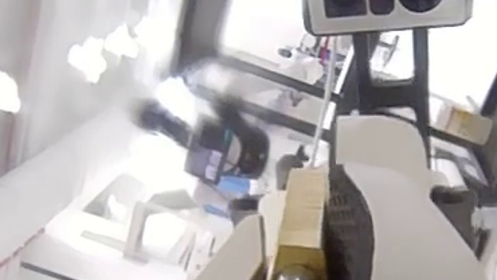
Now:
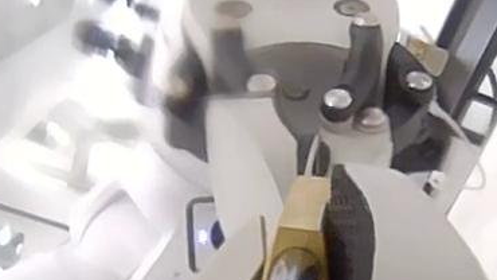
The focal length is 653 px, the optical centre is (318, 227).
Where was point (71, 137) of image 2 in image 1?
[128, 210]
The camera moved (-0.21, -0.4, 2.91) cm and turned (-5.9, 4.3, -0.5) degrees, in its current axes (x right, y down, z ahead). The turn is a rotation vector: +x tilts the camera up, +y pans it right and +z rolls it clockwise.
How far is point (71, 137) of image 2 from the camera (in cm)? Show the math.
Match in image 1: (128, 210)
Lens distortion: small
Without the rotation = (128, 210) rotated by (5.9, -4.3, 0.5) degrees = (72, 139)
Disparity in y = 139 − 137 = 2 px, too small to triangulate
Depth ≈ 570.3 cm
